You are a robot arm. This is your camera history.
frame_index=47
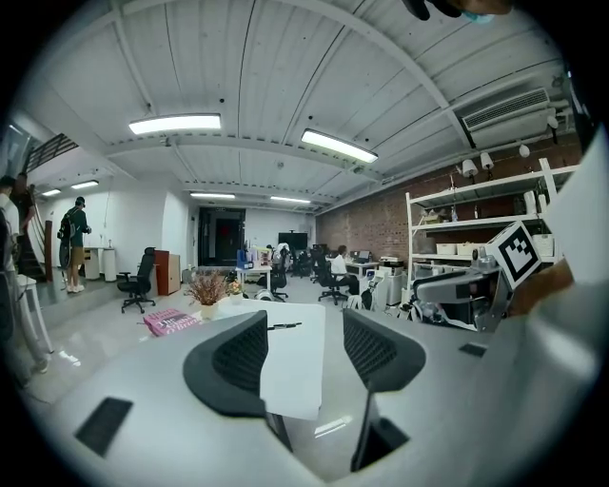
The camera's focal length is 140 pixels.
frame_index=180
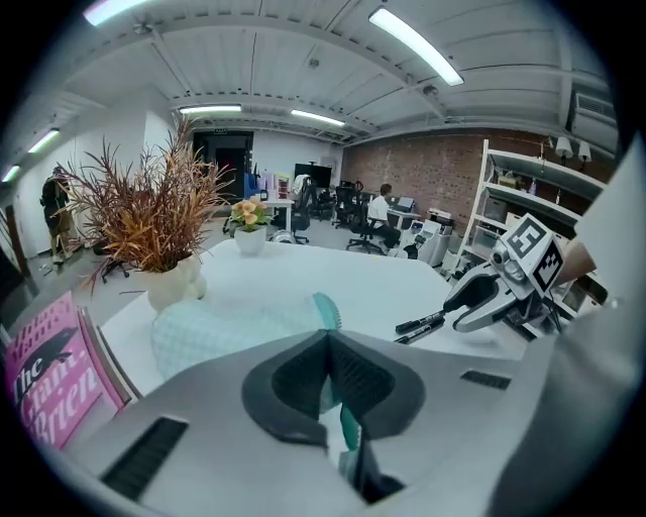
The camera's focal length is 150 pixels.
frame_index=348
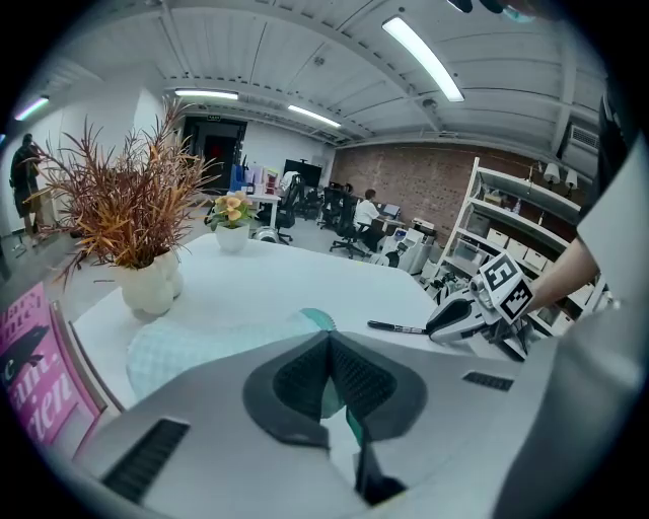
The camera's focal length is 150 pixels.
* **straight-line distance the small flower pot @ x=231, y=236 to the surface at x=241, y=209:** 0.07 m
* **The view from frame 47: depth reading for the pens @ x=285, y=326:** 0.63 m
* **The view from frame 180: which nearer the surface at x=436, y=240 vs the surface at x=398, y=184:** The surface at x=436, y=240
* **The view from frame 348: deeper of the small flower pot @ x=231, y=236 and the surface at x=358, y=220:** The surface at x=358, y=220
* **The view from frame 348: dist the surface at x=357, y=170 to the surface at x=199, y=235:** 4.05 m
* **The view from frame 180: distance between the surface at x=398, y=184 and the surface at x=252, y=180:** 3.01 m
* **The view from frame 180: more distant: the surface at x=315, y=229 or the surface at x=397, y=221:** The surface at x=315, y=229
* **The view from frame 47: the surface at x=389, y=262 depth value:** 2.67 m
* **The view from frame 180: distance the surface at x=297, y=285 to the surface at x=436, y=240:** 2.42 m
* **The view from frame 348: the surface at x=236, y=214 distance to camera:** 0.33 m
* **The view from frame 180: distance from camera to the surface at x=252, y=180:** 1.52 m
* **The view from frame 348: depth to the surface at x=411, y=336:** 0.24 m
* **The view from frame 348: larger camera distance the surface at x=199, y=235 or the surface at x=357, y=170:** The surface at x=357, y=170
